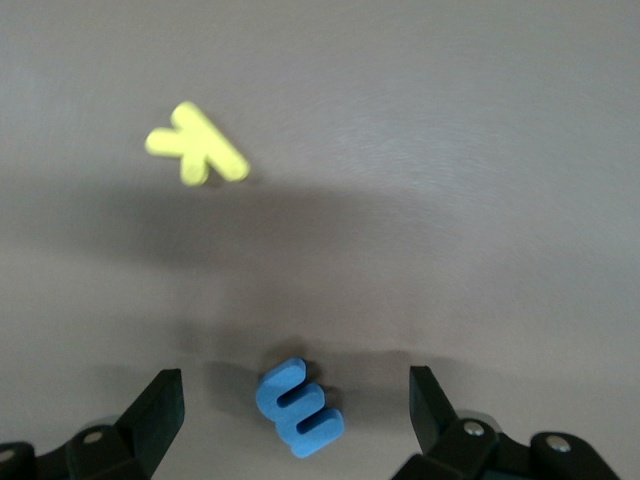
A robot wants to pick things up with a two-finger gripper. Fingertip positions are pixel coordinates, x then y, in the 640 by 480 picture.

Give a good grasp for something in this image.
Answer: [[112, 91], [286, 221]]

